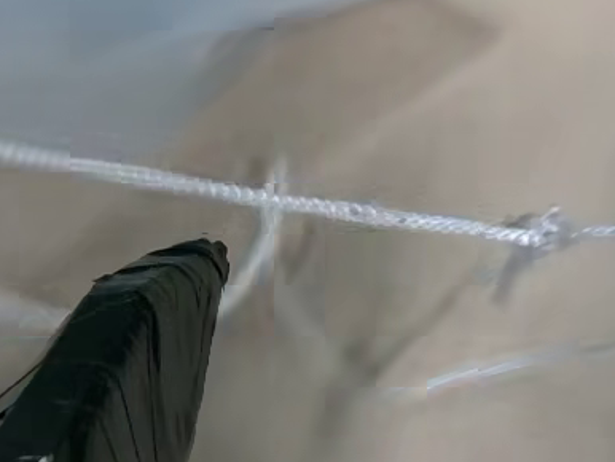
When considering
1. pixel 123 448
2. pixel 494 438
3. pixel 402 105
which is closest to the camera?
pixel 123 448

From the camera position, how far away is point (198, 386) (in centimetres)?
9.3

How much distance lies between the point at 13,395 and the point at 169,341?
1.8cm

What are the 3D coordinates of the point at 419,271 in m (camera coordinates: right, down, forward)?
(0.033, 0.012, 0.185)

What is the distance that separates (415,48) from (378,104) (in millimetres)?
36

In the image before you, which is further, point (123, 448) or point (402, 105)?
point (402, 105)

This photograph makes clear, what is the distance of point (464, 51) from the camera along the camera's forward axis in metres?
0.24

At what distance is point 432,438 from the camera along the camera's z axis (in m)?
0.16

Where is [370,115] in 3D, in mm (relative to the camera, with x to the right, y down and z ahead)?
(22, -40, 215)

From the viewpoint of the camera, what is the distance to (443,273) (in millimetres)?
184

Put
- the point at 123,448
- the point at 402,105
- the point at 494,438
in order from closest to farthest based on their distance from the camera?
the point at 123,448
the point at 494,438
the point at 402,105

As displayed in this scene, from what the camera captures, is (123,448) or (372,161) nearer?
(123,448)

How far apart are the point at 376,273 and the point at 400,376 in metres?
0.03

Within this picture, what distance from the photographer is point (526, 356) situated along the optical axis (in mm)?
168

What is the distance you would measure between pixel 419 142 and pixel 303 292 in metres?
0.07

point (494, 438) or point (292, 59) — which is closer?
point (494, 438)

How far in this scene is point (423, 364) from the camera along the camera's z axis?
17.0 centimetres

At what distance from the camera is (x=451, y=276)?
184 mm

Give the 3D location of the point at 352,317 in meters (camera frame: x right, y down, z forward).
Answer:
(0.013, 0.024, 0.176)

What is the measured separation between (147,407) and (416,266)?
0.12 m

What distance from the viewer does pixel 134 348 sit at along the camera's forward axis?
0.227 feet

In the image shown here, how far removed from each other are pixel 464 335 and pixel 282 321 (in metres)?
0.05

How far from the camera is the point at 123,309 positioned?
0.07m
